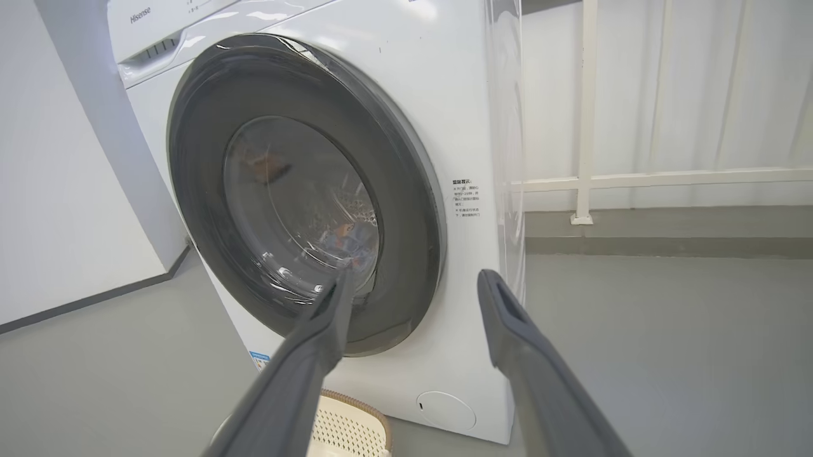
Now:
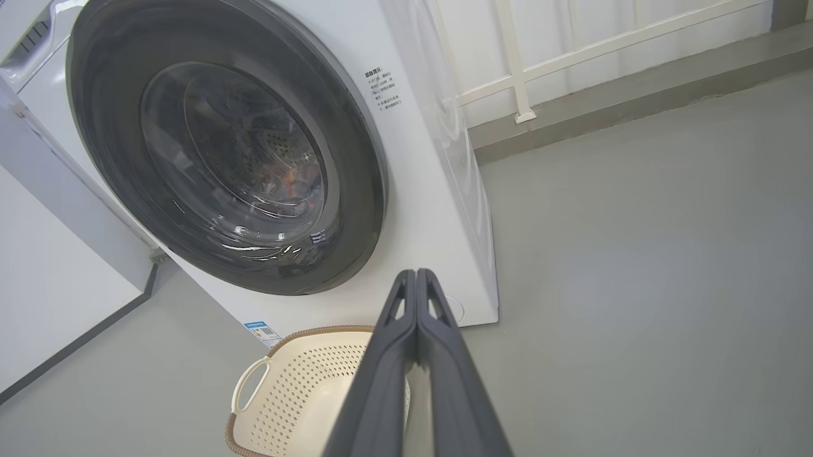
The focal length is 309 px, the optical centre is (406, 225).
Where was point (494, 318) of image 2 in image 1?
[505, 439]
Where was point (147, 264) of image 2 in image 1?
[181, 245]
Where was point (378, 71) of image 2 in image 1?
[467, 182]
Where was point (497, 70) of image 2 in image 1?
[565, 169]
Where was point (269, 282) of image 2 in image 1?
[292, 328]
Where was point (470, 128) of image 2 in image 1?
[522, 214]
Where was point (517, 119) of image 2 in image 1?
[573, 220]
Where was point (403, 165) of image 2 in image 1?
[461, 269]
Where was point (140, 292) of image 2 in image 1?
[164, 270]
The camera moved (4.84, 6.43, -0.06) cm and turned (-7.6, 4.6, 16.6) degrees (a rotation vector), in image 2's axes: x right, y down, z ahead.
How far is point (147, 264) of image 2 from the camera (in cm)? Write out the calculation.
In image 1: (181, 245)
Lens distortion: too large to triangulate
Estimated depth ≈ 147.7 cm
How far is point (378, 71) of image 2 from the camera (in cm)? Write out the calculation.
In image 1: (467, 182)
Lens distortion: small
Corrected for the turn = (467, 182) rotated by (7.6, -4.6, -16.6) degrees = (422, 128)
Shift in y = 128 - 71 = 57 px
Pixels from centre = 128 - 225 = -97 px
Depth = (focal length × move down - pixels from centre × move ahead) / shift = (309 × 6.43 - (-97) × (-0.06)) / 57 = (1986.87 - 5.82) / 57 = 1981.05 / 57 = 34.8 cm
